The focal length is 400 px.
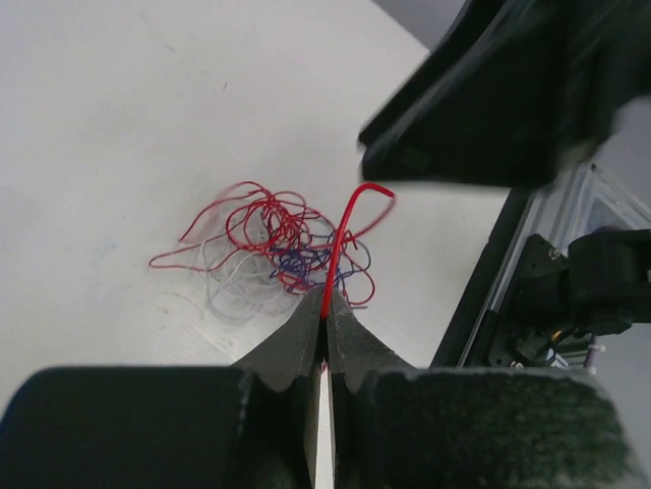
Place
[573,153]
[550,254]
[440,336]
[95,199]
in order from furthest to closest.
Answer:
[550,254], [440,336], [95,199], [573,153]

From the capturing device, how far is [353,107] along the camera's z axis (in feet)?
1.566

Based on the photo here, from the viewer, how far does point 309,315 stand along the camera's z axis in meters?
0.113

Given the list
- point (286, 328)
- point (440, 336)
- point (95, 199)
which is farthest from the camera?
point (440, 336)

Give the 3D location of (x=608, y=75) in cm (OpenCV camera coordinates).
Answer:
(9.1, -5.6, 12.7)

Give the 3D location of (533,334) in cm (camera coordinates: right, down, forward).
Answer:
(23.0, 9.3, 44.2)

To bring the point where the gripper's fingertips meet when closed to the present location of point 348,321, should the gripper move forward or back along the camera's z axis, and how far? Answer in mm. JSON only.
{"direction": "back", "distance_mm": 42}

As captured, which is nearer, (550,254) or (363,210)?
(363,210)

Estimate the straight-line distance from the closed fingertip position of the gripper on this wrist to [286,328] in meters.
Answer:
0.048

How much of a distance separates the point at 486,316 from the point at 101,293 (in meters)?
0.381

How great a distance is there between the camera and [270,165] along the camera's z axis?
1.341 feet

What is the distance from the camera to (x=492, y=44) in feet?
0.453

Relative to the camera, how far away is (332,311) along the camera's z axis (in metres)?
0.117

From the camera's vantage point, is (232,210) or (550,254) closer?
(232,210)

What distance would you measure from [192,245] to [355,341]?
0.289 metres

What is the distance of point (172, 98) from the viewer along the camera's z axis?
0.393 m

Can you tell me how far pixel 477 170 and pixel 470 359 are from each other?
310 millimetres

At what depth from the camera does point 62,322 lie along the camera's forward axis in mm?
297

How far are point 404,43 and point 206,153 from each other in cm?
33.8

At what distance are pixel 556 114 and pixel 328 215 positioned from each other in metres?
0.284

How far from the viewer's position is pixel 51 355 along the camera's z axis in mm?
288

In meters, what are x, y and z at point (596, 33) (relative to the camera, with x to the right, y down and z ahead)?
(0.084, -0.068, 0.124)

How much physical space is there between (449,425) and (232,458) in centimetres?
1.7

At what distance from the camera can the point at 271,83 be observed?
445 mm

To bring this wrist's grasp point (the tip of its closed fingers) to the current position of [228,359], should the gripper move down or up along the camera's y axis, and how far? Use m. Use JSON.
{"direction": "down", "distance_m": 0.073}

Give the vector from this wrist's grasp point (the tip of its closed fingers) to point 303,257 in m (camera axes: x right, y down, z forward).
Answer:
(-0.021, -0.011, 0.228)

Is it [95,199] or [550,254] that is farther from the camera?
[550,254]
